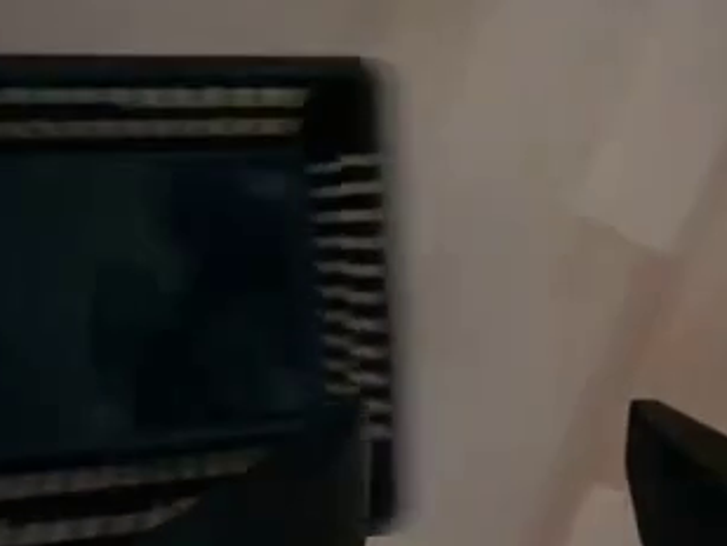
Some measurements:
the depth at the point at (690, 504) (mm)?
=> 81 mm
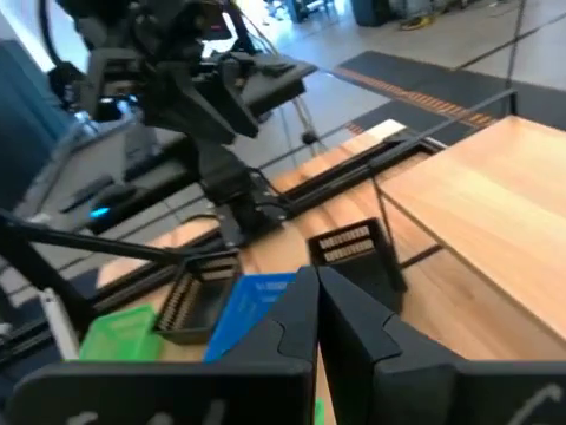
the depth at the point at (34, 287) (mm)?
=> 659 mm
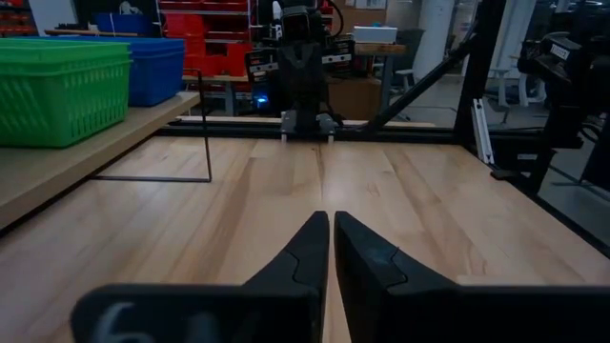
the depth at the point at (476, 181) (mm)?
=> 548 mm
